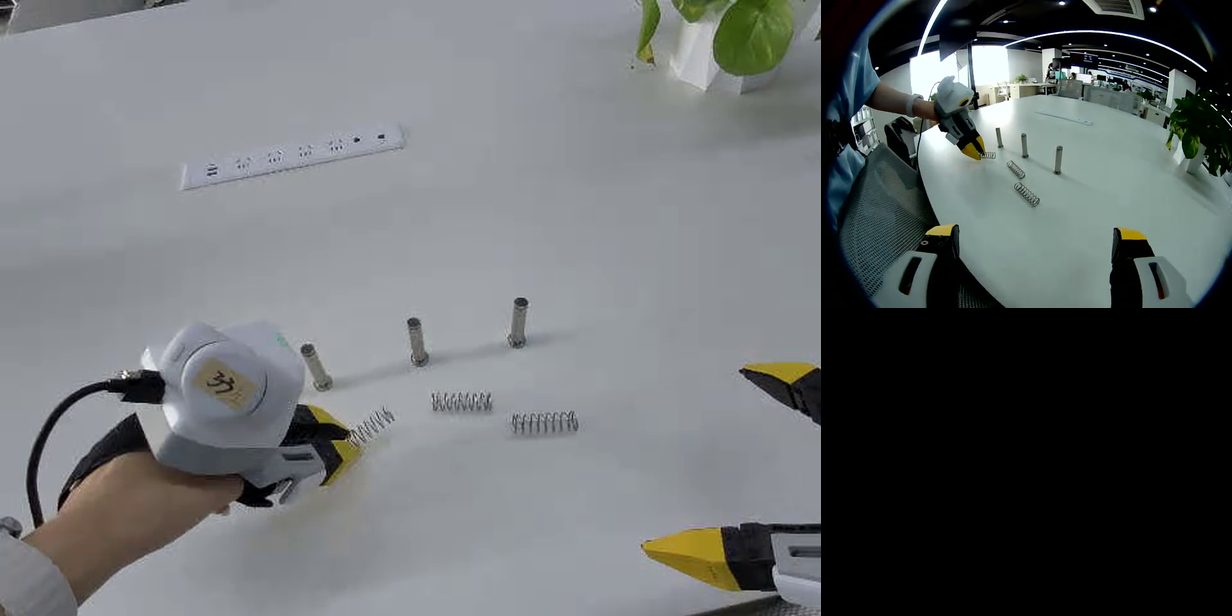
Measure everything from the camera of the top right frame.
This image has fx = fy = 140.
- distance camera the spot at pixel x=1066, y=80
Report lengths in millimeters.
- 2212 millimeters.
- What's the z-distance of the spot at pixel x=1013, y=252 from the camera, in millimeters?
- 147 millimeters.
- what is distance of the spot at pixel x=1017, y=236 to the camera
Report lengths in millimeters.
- 167 millimeters.
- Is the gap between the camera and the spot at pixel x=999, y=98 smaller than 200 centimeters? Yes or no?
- No.
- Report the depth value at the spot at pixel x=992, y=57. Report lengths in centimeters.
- 353.5 centimeters.
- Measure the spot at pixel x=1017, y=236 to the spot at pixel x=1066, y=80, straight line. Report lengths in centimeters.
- 274.2 centimeters.
